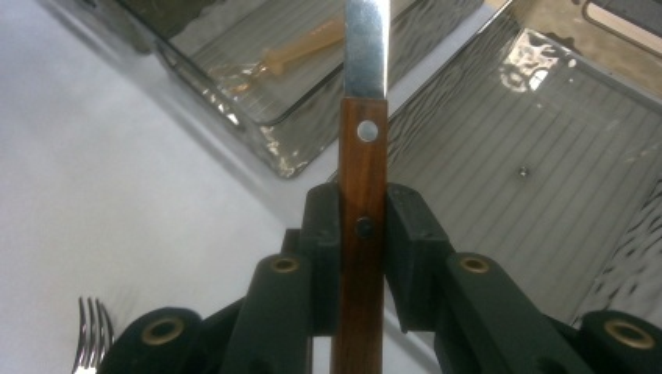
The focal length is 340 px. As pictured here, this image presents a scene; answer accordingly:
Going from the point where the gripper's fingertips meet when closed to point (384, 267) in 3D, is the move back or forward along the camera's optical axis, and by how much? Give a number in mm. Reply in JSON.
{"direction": "back", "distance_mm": 25}

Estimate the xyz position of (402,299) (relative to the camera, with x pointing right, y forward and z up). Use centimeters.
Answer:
(1.6, 7.5, -2.5)

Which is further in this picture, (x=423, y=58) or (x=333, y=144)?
(x=423, y=58)

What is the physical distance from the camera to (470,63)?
22.9cm

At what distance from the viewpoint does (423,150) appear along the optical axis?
0.25m

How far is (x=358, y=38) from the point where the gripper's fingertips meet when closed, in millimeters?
51

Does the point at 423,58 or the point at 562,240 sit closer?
the point at 562,240

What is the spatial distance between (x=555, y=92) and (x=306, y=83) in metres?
0.20

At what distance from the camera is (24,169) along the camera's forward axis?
25.4 centimetres

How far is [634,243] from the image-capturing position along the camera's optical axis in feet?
0.69

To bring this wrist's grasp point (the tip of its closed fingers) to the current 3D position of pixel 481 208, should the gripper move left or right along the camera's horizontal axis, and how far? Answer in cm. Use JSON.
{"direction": "right", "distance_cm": 9.7}

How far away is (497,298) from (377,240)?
3.4 centimetres

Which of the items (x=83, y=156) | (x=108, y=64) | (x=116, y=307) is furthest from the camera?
(x=108, y=64)

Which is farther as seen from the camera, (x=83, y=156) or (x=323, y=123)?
(x=83, y=156)

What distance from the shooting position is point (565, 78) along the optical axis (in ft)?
0.91

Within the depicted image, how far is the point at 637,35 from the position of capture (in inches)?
9.80

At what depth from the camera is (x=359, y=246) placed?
0.09 meters

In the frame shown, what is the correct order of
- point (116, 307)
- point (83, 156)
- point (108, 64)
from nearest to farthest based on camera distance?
1. point (116, 307)
2. point (83, 156)
3. point (108, 64)

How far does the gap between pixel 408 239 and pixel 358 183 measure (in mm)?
20

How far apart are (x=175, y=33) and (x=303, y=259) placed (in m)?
0.27

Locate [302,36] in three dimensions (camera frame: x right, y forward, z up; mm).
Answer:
(-24, 282, 126)

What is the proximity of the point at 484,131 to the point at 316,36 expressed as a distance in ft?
0.51

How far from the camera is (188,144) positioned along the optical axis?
0.26 metres

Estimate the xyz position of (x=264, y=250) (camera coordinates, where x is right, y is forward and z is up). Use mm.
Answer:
(-44, 228, -42)

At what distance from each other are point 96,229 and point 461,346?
0.26 metres

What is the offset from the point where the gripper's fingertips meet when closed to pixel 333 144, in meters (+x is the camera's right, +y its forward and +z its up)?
(-0.007, 0.145, 0.039)

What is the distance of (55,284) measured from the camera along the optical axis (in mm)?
221
